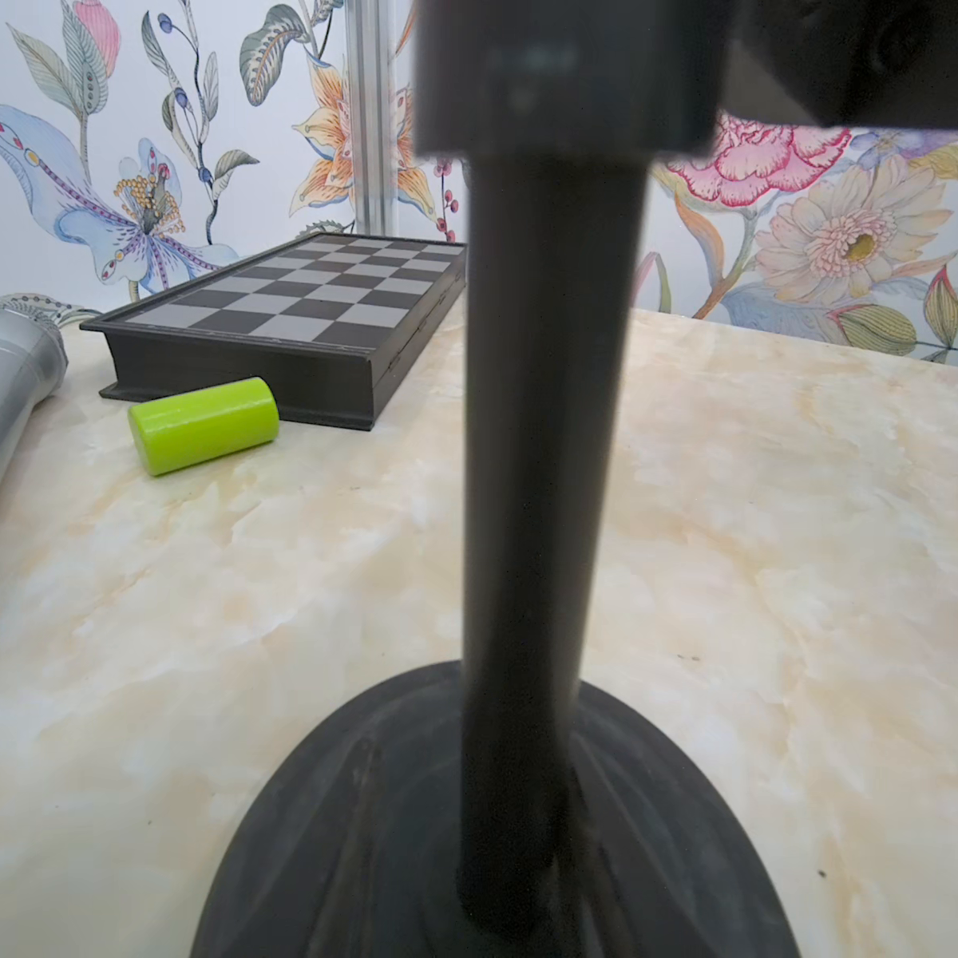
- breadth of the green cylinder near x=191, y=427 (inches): 1.1
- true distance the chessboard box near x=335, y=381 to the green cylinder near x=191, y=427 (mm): 72
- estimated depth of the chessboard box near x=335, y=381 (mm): 275
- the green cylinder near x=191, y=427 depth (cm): 23.1
